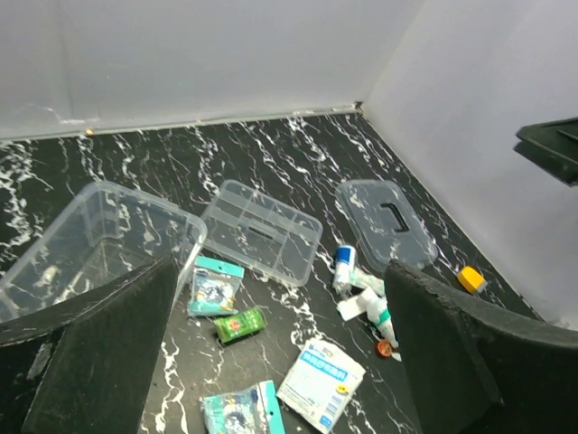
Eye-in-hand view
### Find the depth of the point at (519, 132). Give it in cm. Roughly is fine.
39 cm

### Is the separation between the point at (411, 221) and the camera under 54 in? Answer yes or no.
yes

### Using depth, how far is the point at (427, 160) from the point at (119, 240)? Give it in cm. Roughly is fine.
77 cm

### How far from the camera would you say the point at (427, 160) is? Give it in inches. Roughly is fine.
37 in

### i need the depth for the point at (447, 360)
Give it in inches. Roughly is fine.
4 in

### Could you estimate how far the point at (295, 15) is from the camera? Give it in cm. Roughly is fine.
73 cm

